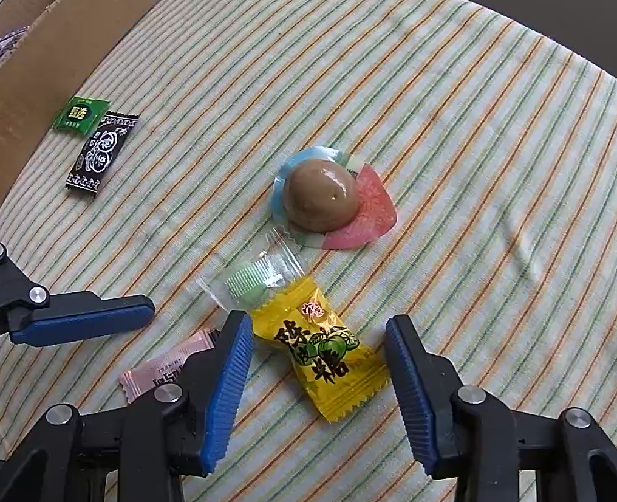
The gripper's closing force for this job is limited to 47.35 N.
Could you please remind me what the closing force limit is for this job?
47.35 N
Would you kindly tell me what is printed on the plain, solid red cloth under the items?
The cloth is not solid red; it is a pale cloth with orange and green stripes.
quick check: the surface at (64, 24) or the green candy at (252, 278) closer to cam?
green candy at (252, 278)
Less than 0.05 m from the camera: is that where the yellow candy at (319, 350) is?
No.
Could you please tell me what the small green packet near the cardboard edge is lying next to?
A black packet with white markings
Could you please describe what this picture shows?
Dark gripper fingers with blue pads are positioned around a yellow wrapped packet on a striped cloth, with other small packets and a round brown item nearby.
